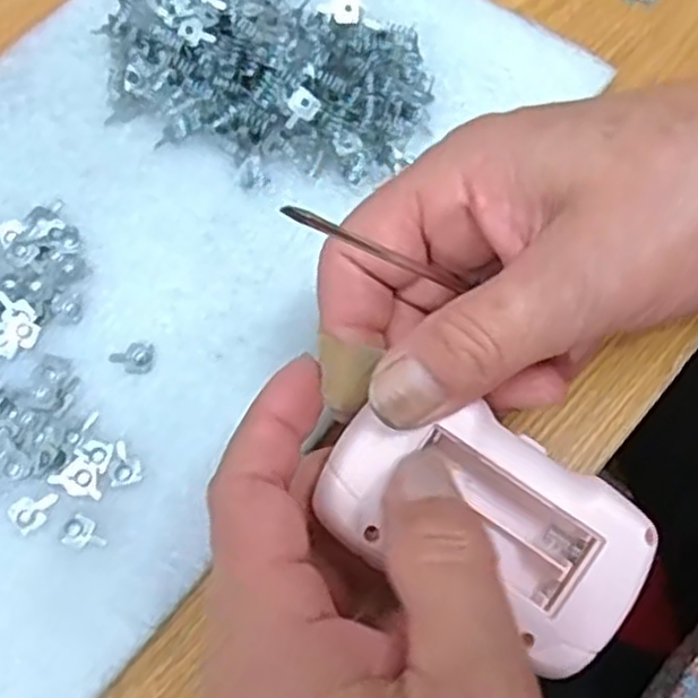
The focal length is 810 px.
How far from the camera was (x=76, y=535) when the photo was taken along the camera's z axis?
24.3 centimetres

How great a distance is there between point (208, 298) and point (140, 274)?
0.03 m

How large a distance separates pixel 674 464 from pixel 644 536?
0.27 metres

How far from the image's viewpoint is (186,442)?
0.26 metres

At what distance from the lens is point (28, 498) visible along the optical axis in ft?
0.81

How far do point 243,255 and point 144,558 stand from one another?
10.7 cm

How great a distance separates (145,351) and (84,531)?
6.1 cm

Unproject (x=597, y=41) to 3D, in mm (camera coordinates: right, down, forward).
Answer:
(104, -128, 344)

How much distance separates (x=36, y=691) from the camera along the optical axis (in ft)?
0.74

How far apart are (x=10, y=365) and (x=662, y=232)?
20.0 cm

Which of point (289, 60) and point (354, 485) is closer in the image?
point (354, 485)

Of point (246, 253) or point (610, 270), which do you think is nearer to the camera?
point (610, 270)

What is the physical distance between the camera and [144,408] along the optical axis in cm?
26.0

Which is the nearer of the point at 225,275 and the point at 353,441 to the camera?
the point at 353,441

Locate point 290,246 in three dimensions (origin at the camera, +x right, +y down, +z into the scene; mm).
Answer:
(-21, -35, 283)

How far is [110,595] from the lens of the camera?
237 millimetres

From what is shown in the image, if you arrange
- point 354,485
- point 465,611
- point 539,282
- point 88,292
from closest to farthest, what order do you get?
point 465,611
point 539,282
point 354,485
point 88,292

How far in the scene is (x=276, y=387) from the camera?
0.21m

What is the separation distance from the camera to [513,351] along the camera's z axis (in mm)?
189

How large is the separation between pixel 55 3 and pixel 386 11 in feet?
0.44

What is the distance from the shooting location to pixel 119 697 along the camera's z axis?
0.23m

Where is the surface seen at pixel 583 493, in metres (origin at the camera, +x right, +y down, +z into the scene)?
(0.062, 0.038, 0.213)

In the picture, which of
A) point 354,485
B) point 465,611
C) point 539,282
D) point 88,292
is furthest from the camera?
point 88,292
